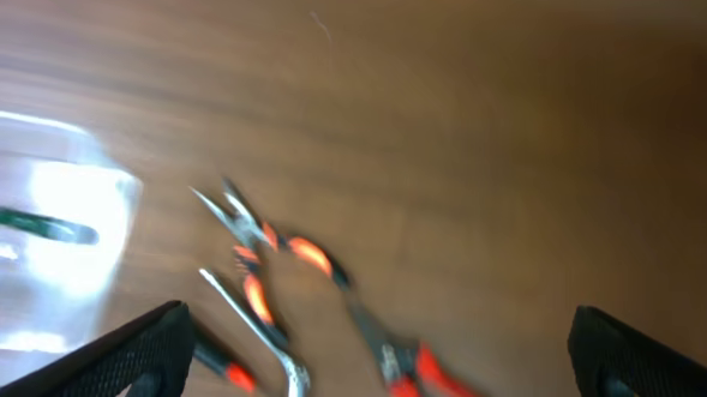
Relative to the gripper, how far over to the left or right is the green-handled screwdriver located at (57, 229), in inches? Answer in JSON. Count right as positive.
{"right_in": -11.1}
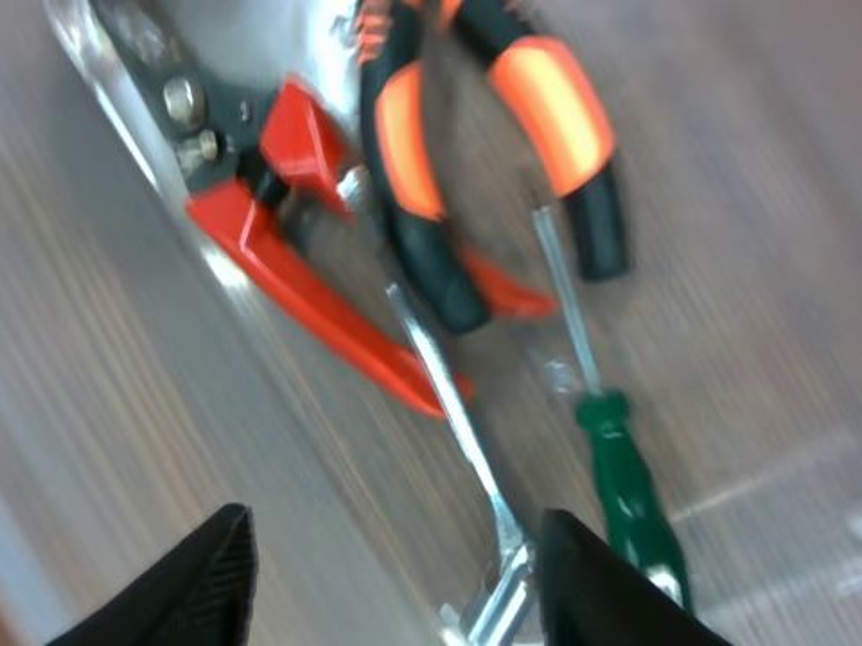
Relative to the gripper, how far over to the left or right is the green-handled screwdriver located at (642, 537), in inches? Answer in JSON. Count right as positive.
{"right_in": 2.6}
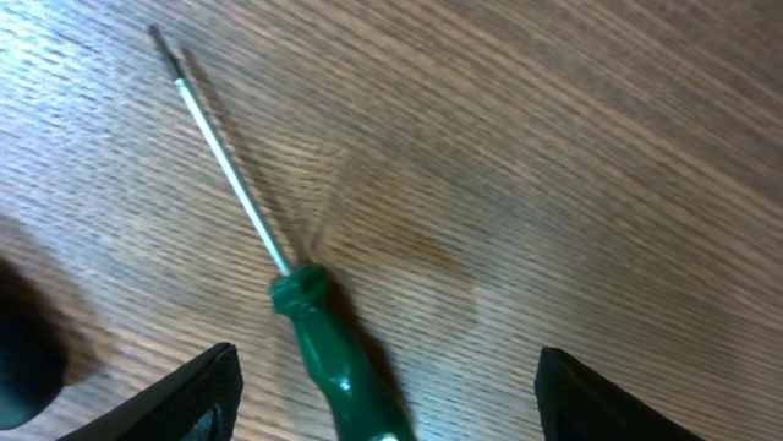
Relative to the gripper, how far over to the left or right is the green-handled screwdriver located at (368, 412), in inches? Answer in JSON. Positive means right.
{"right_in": -0.2}
